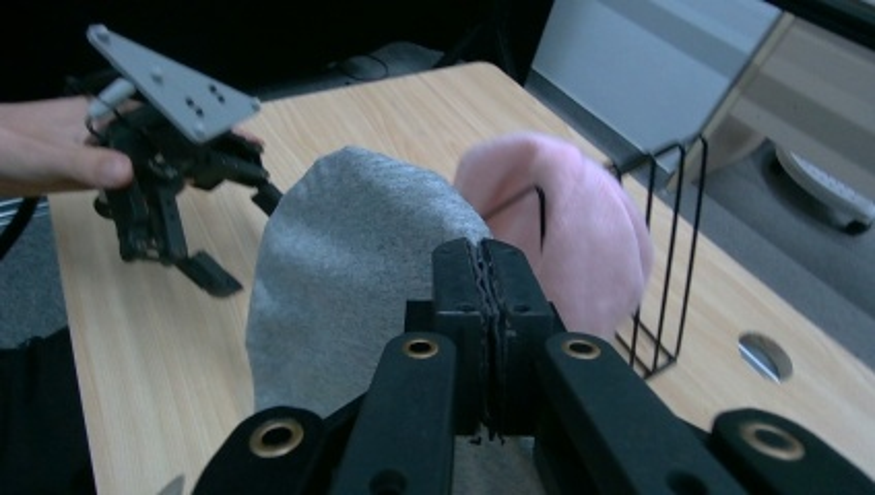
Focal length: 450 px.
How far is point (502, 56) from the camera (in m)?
1.497
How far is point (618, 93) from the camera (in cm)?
155.7
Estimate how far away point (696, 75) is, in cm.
132.1
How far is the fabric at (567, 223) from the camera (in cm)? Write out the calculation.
Actual span ~ 13.0 cm
Edges: (499, 137), (635, 308)
Span in the image = sqrt((635 - 499)**2 + (308 - 137)**2) = 218 px
Depth = focal length * actual span / span in the image = 450 * 13.0 / 218 = 26.8 cm
